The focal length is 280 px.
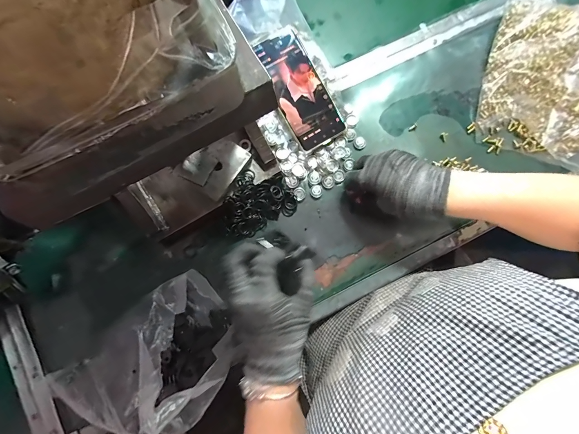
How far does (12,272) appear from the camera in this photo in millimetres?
355

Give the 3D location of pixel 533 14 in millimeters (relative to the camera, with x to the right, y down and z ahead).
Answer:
(372, -309, 416)

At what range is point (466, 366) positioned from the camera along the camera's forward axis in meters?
0.20

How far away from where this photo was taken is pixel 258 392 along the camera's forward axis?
280mm

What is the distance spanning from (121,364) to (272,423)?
7.14 inches

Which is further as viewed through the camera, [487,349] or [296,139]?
[296,139]

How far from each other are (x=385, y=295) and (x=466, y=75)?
37.3 centimetres

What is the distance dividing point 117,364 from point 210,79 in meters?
0.33

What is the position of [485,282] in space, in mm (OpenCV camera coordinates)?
(170, 57, 240)

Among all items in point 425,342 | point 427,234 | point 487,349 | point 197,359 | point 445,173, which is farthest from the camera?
point 427,234

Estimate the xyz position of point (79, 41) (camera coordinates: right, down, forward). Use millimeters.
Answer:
(-75, -63, 101)

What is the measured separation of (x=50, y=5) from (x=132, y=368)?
346 mm

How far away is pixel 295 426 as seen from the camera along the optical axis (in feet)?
0.91

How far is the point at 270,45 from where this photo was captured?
0.39 m

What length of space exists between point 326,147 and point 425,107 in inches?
6.64

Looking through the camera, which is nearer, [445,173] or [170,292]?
[445,173]

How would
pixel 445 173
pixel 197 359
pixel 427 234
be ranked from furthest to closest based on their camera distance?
pixel 427 234 > pixel 197 359 > pixel 445 173

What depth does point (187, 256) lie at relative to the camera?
1.306 feet

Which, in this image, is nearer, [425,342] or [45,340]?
[425,342]

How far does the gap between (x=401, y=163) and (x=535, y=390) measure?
23.3 cm

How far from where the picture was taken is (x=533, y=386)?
0.558 ft

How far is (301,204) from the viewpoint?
1.331 feet

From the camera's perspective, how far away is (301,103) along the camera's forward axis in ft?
1.31
